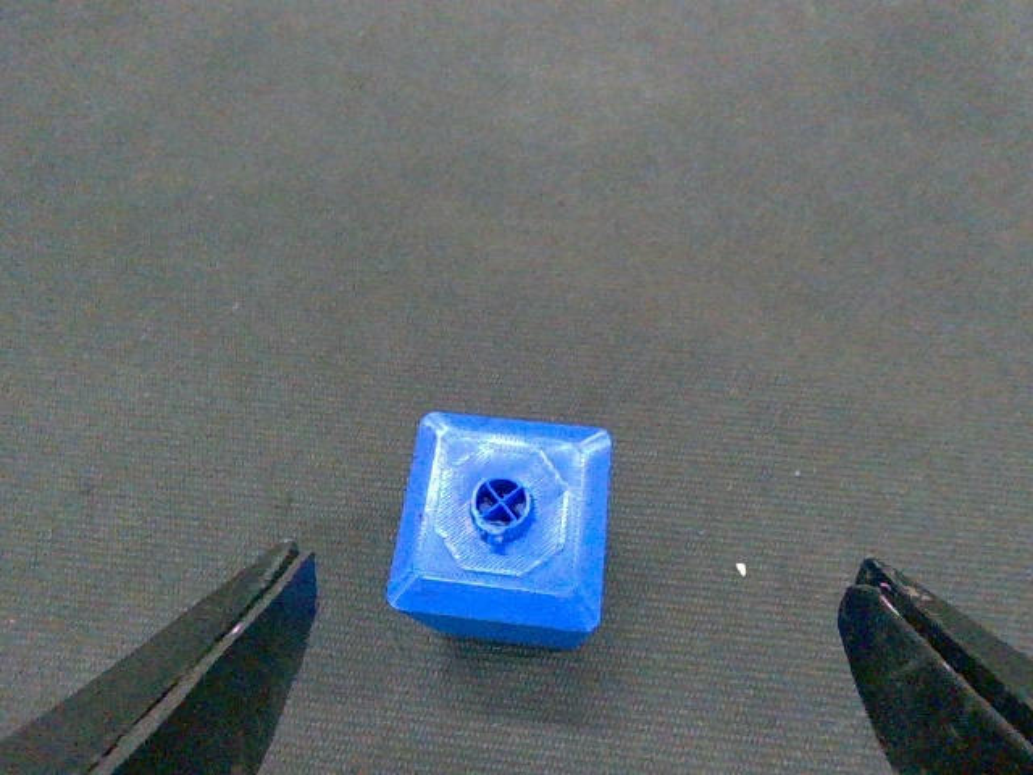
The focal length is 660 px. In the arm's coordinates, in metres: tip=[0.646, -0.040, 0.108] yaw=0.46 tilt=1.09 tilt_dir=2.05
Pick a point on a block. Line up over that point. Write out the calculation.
Block: pixel (504, 530)
Going straight down, the gripper lands at: (580, 609)
Offset right in the picture ≈ -0.015 m
Offset up in the picture ≈ 0.015 m
Picture right, in the arm's axes = (cos(yaw), sin(yaw)) = (cos(0.46), sin(0.46)) = (0.896, 0.444)
Picture up, in the arm's axes = (-sin(yaw), cos(yaw)) = (-0.444, 0.896)
Move = offset right × picture right + offset up × picture up = -0.015 × (0.896, 0.444) + 0.015 × (-0.444, 0.896) = (-0.020, 0.007) m
Goal = tip + move = (0.646, -0.040) + (-0.020, 0.007) = (0.626, -0.033) m
Distance to move = √((-0.020)² + 0.007²) = 0.021 m
Lined up before the move (within 0.02 m)? 0.021 ≥ 0.02, so no
